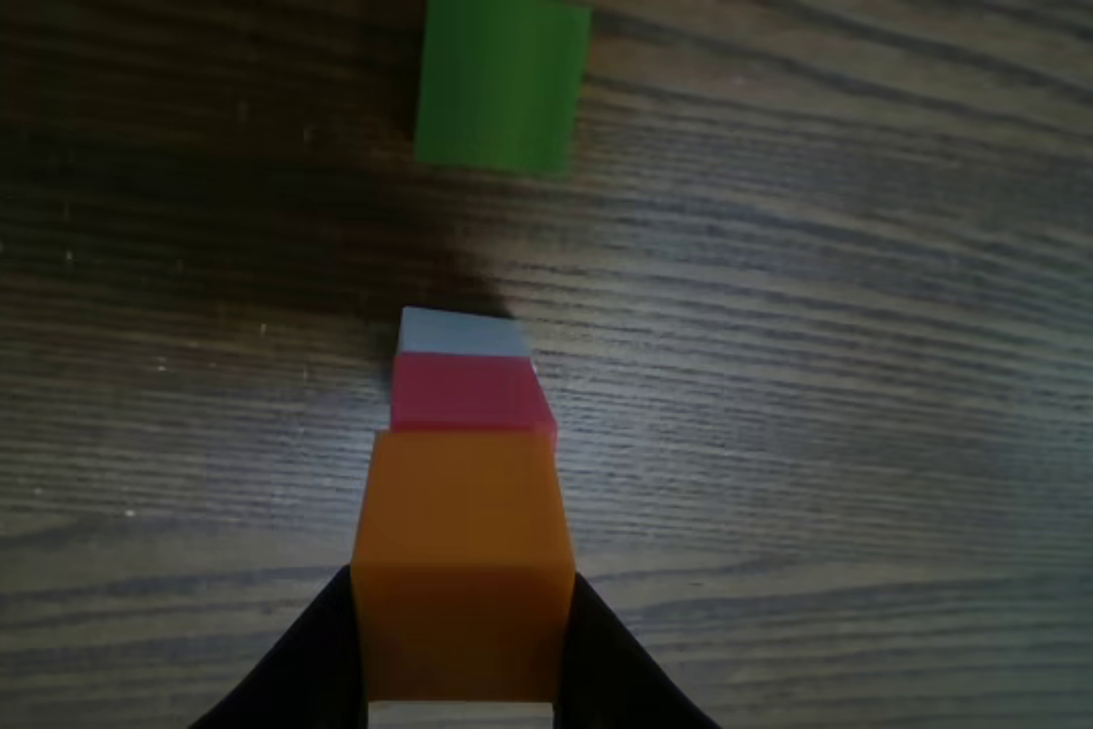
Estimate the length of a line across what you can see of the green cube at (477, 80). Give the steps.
True span ~ 2.6 cm
Edges: (422, 75), (579, 90)
Apparent span = sqrt((579 - 422)**2 + (90 - 75)**2) = 158 px
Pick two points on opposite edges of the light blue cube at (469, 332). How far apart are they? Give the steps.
True span ~ 2.6 cm
Edges: (402, 330), (521, 335)
Apparent span = sqrt((521 - 402)**2 + (335 - 330)**2) = 119 px
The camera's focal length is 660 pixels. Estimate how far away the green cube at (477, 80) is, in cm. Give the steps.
Distance from the camera = focal length * true span / apparent span = 660 * 2.6 / 158 = 10.9 cm
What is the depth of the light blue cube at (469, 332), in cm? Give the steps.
Distance from the camera = focal length * true span / apparent span = 660 * 2.6 / 119 = 14.4 cm
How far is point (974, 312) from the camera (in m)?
0.158
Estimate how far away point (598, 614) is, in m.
0.080
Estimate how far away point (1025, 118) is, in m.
0.141
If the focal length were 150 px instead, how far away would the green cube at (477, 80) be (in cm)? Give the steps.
Distance from the camera = focal length * true span / apparent span = 150 * 2.6 / 158 = 2.5 cm
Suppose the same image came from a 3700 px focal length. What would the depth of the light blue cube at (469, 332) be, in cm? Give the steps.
Distance from the camera = focal length * true span / apparent span = 3700 * 2.6 / 119 = 80.8 cm
